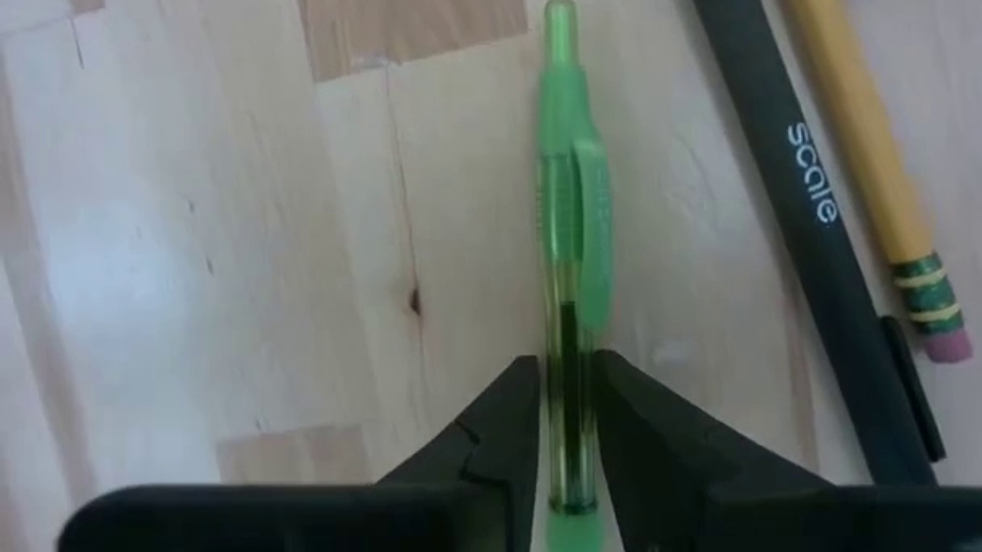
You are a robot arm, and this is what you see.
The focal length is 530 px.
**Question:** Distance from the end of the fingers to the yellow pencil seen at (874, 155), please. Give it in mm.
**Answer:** around 67 mm

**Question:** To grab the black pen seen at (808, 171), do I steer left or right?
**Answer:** right

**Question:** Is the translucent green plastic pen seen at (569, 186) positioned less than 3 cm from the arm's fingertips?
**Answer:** no

